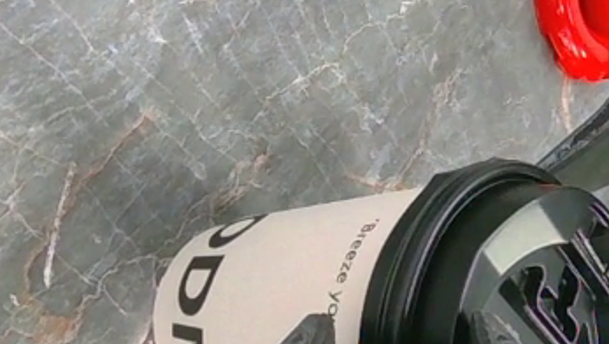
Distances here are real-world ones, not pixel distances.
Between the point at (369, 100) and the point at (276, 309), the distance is 143 millimetres.
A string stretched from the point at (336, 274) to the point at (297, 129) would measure 121 millimetres.
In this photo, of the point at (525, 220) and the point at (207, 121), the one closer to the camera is the point at (525, 220).
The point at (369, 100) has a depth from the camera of 303 millimetres.
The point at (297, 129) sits 277 millimetres from the camera.
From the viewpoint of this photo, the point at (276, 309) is 177 millimetres away.
